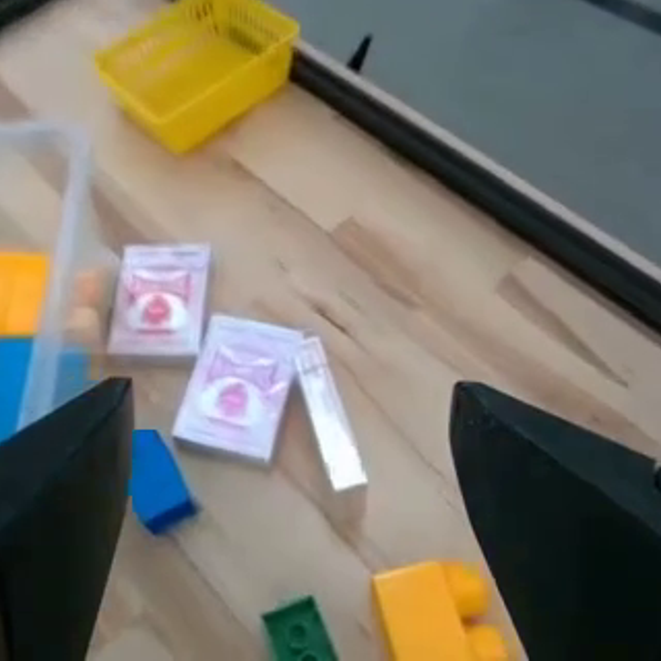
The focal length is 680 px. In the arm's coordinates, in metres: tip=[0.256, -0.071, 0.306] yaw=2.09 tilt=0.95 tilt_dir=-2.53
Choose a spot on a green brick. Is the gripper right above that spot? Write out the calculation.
Green brick: at (302, 628)
Where the gripper would land: (330, 633)
Gap right in the image ~ -0.015 m
Gap up in the image ~ 0.004 m
Image right, in the arm's axes = (cos(yaw), sin(yaw)) = (cos(2.09), sin(2.09)) = (-0.496, 0.868)
Image up, in the arm's axes = (-sin(yaw), cos(yaw)) = (-0.868, -0.496)
Move = gap right * image right + gap up * image up = -0.015 * (-0.496, 0.868) + 0.004 * (-0.868, -0.496) = (0.004, -0.015) m
New position = tip + move = (0.256, -0.071) + (0.004, -0.015) = (0.260, -0.086) m
Length of the move = sqrt(0.004**2 + (-0.015)**2) = 0.016 m
Lined up (within 0.02 m)? 0.016 < 0.02, so yes
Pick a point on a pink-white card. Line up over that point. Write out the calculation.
Pink-white card: at (234, 403)
Where the gripper would land: (330, 633)
Gap right in the image ~ -0.051 m
Gap up in the image ~ 0.136 m
Image right, in the arm's axes = (cos(yaw), sin(yaw)) = (cos(2.09), sin(2.09)) = (-0.496, 0.868)
Image up, in the arm's axes = (-sin(yaw), cos(yaw)) = (-0.868, -0.496)
Move = gap right * image right + gap up * image up = -0.051 * (-0.496, 0.868) + 0.136 * (-0.868, -0.496) = (-0.093, -0.112) m
New position = tip + move = (0.256, -0.071) + (-0.093, -0.112) = (0.163, -0.183) m
Length of the move = sqrt((-0.093)**2 + (-0.112)**2) = 0.146 m
Lined up before moving (within 0.02 m)? 0.146 >= 0.02, so no
